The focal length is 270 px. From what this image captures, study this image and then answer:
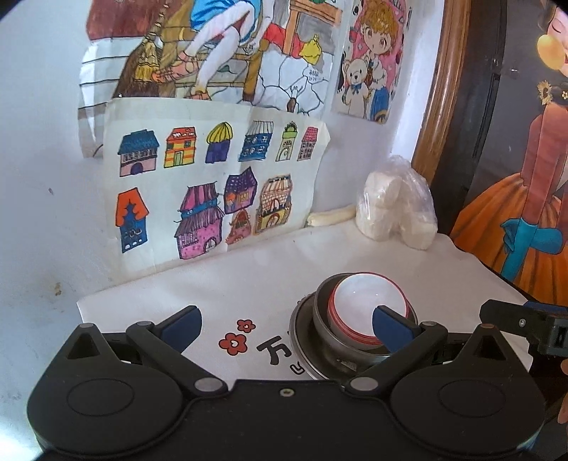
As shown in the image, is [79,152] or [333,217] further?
[333,217]

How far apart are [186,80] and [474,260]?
706mm

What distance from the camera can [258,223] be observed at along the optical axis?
1.444ft

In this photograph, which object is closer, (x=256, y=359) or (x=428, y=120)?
(x=256, y=359)

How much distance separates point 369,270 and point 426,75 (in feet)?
1.845

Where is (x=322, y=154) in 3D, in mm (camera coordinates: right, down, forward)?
(68, -168, 474)

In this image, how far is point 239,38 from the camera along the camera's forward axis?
24.2cm

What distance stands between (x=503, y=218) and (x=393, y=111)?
516 millimetres

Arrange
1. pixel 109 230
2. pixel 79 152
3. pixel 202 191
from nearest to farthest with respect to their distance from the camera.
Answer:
pixel 79 152, pixel 109 230, pixel 202 191

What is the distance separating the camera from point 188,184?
0.312 meters

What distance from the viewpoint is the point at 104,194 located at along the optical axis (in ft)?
0.767

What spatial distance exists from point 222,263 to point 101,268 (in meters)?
0.174

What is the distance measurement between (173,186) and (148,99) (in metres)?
0.112

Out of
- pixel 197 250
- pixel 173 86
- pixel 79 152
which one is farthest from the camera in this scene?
pixel 197 250

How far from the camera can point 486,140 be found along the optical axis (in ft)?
2.074

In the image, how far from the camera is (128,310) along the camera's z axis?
268mm

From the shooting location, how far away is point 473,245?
2.541 feet

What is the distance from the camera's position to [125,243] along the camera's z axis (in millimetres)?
281

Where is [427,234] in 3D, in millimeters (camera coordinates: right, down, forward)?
(305, -22, 518)

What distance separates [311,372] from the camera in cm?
23.3

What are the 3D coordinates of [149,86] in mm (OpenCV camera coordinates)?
(-140, -162, 210)

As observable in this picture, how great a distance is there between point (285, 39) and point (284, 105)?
102mm

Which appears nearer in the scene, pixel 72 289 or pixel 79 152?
pixel 79 152
